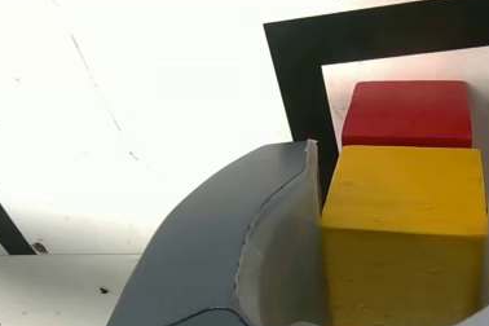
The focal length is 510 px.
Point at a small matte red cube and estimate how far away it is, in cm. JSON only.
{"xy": [421, 114], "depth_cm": 16.2}
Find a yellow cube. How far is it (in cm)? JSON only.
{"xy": [404, 215], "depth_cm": 11.6}
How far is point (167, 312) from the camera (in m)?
0.076
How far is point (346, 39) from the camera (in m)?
0.179
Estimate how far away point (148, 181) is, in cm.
23.8
